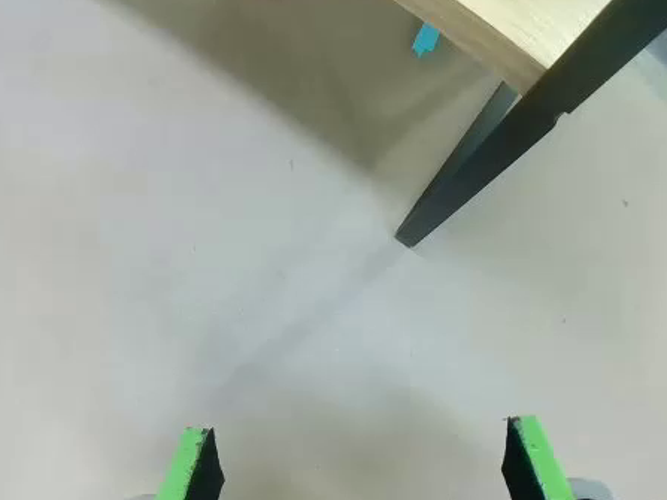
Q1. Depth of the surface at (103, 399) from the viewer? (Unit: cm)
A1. In camera coordinates, the surface at (103, 399) has a depth of 23.8 cm.

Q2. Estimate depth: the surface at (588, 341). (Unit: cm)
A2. The camera depth at the surface at (588, 341) is 27.3 cm.

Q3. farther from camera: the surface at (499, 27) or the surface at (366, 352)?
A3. Given the surface at (499, 27) and the surface at (366, 352), the farther one from the lens is the surface at (366, 352).

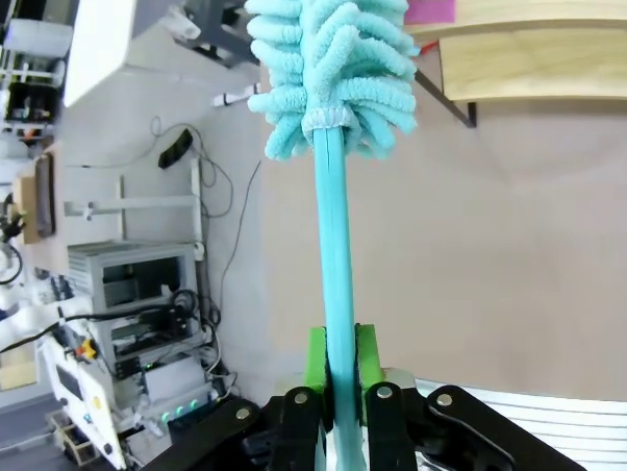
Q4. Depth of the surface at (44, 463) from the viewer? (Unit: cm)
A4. In camera coordinates, the surface at (44, 463) has a depth of 238.5 cm.

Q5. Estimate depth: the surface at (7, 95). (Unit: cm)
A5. The camera depth at the surface at (7, 95) is 323.3 cm.

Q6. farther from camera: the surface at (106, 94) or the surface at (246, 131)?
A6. Given the surface at (106, 94) and the surface at (246, 131), the farther one from the lens is the surface at (106, 94).

